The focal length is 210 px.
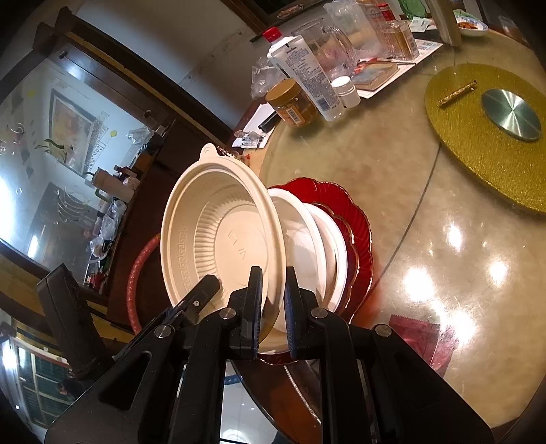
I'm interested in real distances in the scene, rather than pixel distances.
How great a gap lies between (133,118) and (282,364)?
155.0cm

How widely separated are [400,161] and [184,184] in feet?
0.88

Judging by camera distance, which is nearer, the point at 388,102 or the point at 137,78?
the point at 388,102

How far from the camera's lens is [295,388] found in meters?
0.19

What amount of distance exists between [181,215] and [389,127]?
322 millimetres

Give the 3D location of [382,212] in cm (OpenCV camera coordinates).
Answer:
(13.9, -1.3, 23.4)

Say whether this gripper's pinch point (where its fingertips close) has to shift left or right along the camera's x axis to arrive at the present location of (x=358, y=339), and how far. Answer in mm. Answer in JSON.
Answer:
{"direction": "right", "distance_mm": 33}

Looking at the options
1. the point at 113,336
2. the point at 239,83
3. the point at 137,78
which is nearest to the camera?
the point at 113,336

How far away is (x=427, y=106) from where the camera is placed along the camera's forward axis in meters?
0.21

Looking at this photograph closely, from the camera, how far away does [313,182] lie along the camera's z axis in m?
0.22

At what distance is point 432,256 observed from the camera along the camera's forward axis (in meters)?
0.17

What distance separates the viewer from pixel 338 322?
73 millimetres

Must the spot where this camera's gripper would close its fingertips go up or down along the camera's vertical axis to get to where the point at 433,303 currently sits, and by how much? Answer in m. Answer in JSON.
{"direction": "down", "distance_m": 0.045}

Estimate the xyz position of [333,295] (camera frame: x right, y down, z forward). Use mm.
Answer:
(45, 51, 138)

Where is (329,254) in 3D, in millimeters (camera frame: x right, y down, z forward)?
(44, 23, 151)

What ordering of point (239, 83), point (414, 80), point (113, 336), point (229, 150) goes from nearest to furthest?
point (414, 80) → point (229, 150) → point (113, 336) → point (239, 83)

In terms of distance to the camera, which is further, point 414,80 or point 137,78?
point 137,78

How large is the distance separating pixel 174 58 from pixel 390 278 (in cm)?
186.1

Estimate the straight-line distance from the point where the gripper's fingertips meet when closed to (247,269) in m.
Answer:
0.05

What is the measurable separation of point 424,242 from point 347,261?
0.12m

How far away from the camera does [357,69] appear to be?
0.32 metres

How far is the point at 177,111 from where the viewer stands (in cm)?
128.1

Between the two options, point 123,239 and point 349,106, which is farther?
point 123,239

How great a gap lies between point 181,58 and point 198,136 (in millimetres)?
714

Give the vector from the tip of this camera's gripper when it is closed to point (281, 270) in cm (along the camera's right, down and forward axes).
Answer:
(0.4, -1.2, -2.4)

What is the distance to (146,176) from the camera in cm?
98.3

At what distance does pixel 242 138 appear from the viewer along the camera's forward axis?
505 millimetres
